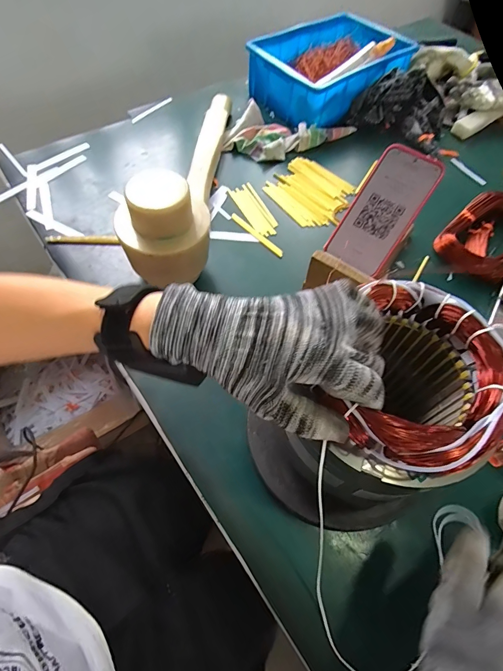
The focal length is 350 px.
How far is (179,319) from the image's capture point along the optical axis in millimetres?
219

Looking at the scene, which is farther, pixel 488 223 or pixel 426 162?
pixel 488 223

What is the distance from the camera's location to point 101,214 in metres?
0.550

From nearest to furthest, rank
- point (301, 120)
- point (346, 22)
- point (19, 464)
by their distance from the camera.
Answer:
point (19, 464)
point (301, 120)
point (346, 22)

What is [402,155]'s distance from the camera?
1.587ft

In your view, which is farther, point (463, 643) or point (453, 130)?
point (453, 130)

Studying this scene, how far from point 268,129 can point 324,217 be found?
22.5 cm

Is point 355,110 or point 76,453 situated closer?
point 76,453

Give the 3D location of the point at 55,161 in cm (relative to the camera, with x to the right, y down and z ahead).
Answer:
(-33.1, -29.0, 60.0)

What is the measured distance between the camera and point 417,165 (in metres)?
0.476

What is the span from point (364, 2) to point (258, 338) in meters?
1.821

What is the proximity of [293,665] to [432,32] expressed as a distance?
1631mm

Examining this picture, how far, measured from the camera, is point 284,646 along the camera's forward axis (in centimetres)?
81.5

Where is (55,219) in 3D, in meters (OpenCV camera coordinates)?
(-0.298, -0.174, 0.534)

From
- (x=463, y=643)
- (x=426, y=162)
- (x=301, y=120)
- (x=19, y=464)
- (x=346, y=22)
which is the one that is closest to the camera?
(x=463, y=643)

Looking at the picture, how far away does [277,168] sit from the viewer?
0.645 meters

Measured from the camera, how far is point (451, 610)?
0.216 meters

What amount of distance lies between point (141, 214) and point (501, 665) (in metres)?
0.456

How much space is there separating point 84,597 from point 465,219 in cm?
71.4

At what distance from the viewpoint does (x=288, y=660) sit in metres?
0.797

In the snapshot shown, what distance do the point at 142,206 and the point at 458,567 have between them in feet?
1.372

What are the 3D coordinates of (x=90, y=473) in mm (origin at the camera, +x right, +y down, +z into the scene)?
(-251, 216, 524)

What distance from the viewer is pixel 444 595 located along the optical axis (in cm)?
22.4
